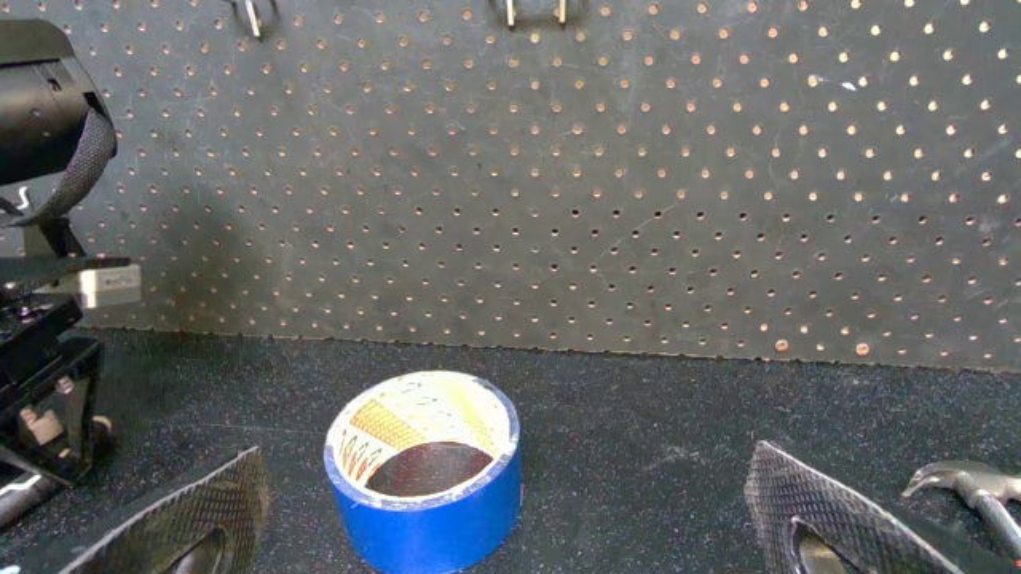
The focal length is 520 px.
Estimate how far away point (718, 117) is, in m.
0.298
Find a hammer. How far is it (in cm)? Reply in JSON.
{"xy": [986, 487], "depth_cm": 25.2}
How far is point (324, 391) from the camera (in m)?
0.351
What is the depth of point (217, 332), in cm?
41.6
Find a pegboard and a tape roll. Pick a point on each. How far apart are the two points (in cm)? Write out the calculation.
Pegboard: at (693, 177), depth ≈ 31.4 cm
Tape roll: at (423, 455), depth ≈ 29.8 cm
Difference across the image ≈ 22.8 cm
Depth difference = 31.4 - 29.8 = 1.6 cm
Distance = √(difference across the image² + depth difference²) = √(22.8² + 1.6²) = 22.9 cm
